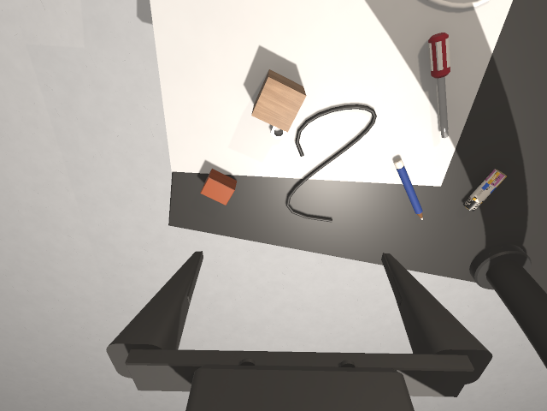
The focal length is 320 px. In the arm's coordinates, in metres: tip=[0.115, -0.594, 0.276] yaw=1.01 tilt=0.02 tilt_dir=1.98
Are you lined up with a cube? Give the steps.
Cube: at (279, 101)
Spot straight below the gripper: (283, 116)
Error right in the picture ≈ -0.005 m
Error up in the picture ≈ 0.018 m
Picture right, in the arm's axes = (cos(yaw), sin(yaw)) = (cos(1.01), sin(1.01)) = (0.532, 0.847)
Picture up, in the arm's axes = (-sin(yaw), cos(yaw)) = (-0.847, 0.532)
Move = error right × picture right + error up × picture up = -0.005 × (0.532, 0.847) + 0.018 × (-0.847, 0.532) = (-0.018, 0.005) m
New position = tip + move = (0.115, -0.594) + (-0.018, 0.005) = (0.097, -0.589) m
Length of the move = √((-0.018)² + 0.005²) = 0.019 m
Lined up (within 0.02 m)? 0.019 < 0.02, so yes
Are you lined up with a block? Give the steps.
Block: at (219, 187)
Spot straight below the gripper: (283, 116)
Error right in the picture ≈ -0.089 m
Error up in the picture ≈ -0.103 m
Picture right, in the arm's axes = (cos(yaw), sin(yaw)) = (cos(1.01), sin(1.01)) = (0.532, 0.847)
Picture up, in the arm's axes = (-sin(yaw), cos(yaw)) = (-0.847, 0.532)
Move = error right × picture right + error up × picture up = -0.089 × (0.532, 0.847) + (-0.103) × (-0.847, 0.532) = (0.040, -0.130) m
New position = tip + move = (0.115, -0.594) + (0.040, -0.130) = (0.155, -0.724) m
Length of the move = √(0.040² + (-0.130)²) = 0.136 m
Lined up (within 0.02 m)? 0.136 ≥ 0.02, so no
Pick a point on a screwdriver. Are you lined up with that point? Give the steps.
Screwdriver: at (439, 73)
Spot straight below the gripper: (283, 116)
Error right in the picture ≈ 0.182 m
Error up in the picture ≈ 0.041 m
Picture right, in the arm's axes = (cos(yaw), sin(yaw)) = (cos(1.01), sin(1.01)) = (0.532, 0.847)
Picture up, in the arm's axes = (-sin(yaw), cos(yaw)) = (-0.847, 0.532)
Move = error right × picture right + error up × picture up = 0.182 × (0.532, 0.847) + 0.041 × (-0.847, 0.532) = (0.062, 0.176) m
New position = tip + move = (0.115, -0.594) + (0.062, 0.176) = (0.177, -0.418) m
Length of the move = √(0.062² + 0.176²) = 0.187 m
Lined up (within 0.02 m)? 0.187 ≥ 0.02, so no
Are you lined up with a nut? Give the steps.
Nut: at (277, 135)
Spot straight below the gripper: (283, 116)
Error right in the picture ≈ -0.007 m
Error up in the picture ≈ -0.038 m
Picture right, in the arm's axes = (cos(yaw), sin(yaw)) = (cos(1.01), sin(1.01)) = (0.532, 0.847)
Picture up, in the arm's axes = (-sin(yaw), cos(yaw)) = (-0.847, 0.532)
Move = error right × picture right + error up × picture up = -0.007 × (0.532, 0.847) + (-0.038) × (-0.847, 0.532) = (0.028, -0.026) m
New position = tip + move = (0.115, -0.594) + (0.028, -0.026) = (0.143, -0.620) m
Length of the move = √(0.028² + (-0.026)²) = 0.038 m
Lined up (within 0.02 m)? 0.038 ≥ 0.02, so no
